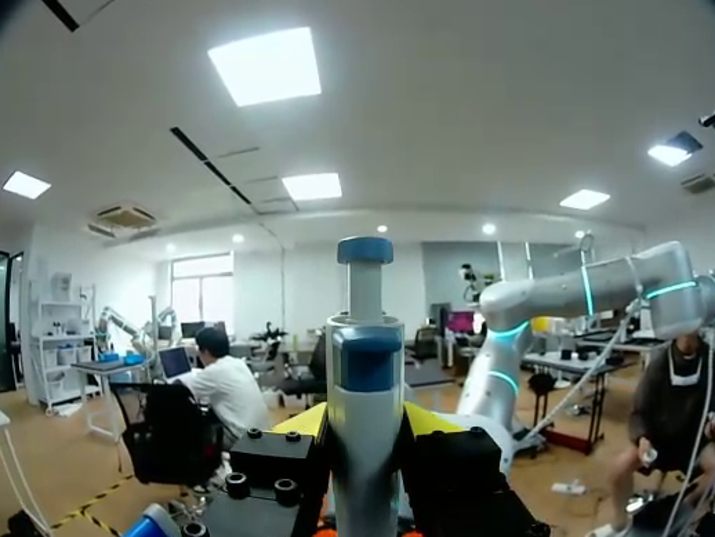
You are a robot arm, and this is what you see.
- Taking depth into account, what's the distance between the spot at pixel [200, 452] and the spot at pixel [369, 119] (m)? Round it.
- 2.42 m
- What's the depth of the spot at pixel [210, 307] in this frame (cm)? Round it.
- 535 cm
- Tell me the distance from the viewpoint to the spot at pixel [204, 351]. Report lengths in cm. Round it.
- 178 cm
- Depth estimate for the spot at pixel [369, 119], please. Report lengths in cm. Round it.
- 208 cm
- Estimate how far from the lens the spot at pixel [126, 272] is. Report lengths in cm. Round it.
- 429 cm
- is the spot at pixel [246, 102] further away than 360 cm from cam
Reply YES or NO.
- NO
